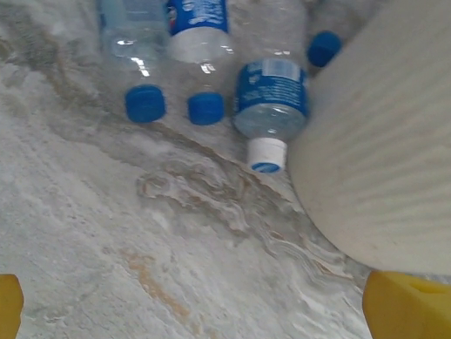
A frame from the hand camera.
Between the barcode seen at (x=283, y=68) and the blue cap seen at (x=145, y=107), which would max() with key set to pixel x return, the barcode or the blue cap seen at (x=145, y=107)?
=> the barcode
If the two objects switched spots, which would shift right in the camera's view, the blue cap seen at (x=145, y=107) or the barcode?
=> the blue cap
